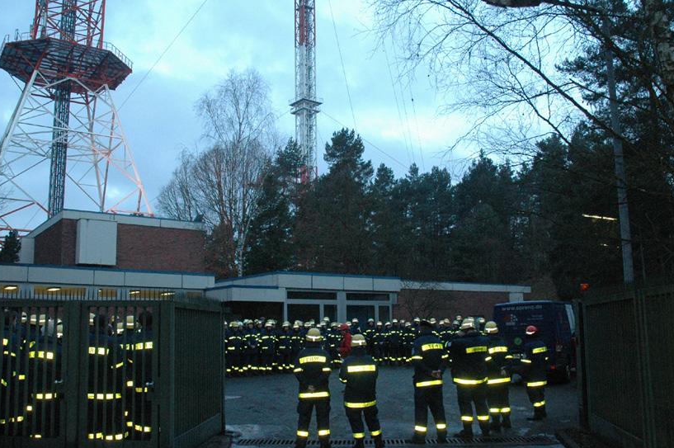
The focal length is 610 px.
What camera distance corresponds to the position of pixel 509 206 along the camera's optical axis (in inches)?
301

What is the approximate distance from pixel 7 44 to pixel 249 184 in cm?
1778

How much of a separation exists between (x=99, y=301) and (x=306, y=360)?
10.3ft

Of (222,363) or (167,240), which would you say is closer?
(222,363)

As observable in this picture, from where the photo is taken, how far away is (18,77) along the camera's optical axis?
40.0m

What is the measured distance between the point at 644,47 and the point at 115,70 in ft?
129

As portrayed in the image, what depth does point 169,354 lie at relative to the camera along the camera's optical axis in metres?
7.00

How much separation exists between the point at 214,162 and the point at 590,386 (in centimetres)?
2762

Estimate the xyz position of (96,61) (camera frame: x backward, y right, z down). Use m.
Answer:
(-39.41, -15.63, -10.58)

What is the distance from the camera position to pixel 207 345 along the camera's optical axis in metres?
8.91

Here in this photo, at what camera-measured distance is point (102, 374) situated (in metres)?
7.21

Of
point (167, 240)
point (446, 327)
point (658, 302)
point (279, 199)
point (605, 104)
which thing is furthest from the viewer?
point (279, 199)

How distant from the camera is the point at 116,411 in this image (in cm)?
709

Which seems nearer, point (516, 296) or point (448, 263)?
point (516, 296)

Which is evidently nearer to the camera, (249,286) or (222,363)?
(222,363)

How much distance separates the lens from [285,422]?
1139 centimetres

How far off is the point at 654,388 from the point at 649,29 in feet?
12.5

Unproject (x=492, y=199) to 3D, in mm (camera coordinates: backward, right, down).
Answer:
(-8069, 2028, -321)

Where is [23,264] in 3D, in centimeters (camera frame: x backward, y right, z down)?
(-2301, -1200, 155)

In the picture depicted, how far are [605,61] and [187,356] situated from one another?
6930 mm

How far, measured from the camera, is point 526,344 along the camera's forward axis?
446 inches

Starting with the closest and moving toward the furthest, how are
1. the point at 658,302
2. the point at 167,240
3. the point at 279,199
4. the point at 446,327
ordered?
the point at 658,302, the point at 446,327, the point at 167,240, the point at 279,199

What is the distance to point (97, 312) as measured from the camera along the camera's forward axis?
279 inches
